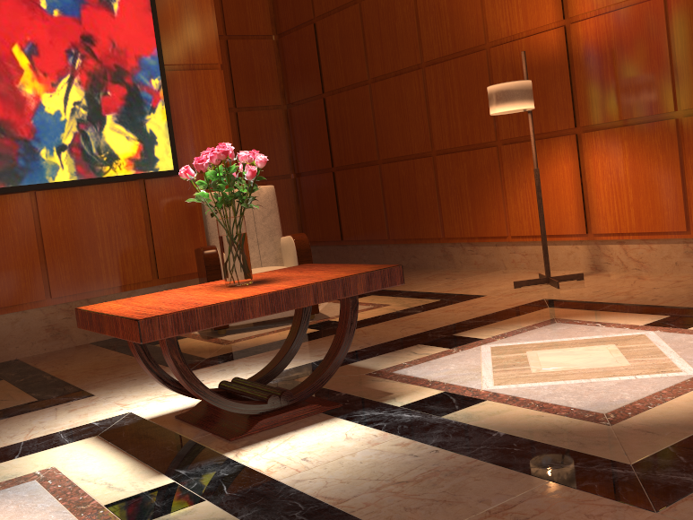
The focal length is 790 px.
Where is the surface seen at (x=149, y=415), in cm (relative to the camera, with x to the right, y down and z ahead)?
(-87, 68, 348)

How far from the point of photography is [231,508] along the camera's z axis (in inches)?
91.8

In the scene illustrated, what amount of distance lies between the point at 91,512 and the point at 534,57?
4938 mm

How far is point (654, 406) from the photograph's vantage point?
280 centimetres

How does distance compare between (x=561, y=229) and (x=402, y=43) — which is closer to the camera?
(x=561, y=229)

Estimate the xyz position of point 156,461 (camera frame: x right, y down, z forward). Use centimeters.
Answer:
(-68, 72, 285)

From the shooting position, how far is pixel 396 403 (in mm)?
3207

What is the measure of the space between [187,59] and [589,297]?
3.42m

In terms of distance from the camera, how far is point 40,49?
5349 mm

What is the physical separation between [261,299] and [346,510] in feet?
3.10

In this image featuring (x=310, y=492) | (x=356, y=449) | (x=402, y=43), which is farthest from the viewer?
(x=402, y=43)

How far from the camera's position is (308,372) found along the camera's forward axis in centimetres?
393

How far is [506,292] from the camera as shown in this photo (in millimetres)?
5615

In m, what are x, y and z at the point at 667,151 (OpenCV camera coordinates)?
(2.15, -0.73, 5.41)

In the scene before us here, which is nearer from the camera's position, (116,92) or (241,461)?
(241,461)

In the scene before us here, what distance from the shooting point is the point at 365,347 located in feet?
14.3

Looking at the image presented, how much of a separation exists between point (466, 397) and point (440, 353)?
32.2 inches

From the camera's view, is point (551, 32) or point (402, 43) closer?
point (551, 32)

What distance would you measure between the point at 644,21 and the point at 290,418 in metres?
3.87

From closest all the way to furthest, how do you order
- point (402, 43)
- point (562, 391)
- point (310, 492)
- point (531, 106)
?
1. point (310, 492)
2. point (562, 391)
3. point (531, 106)
4. point (402, 43)

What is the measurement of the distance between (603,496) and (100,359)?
11.8 ft

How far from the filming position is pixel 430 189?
290 inches

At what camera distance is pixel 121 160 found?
5687mm
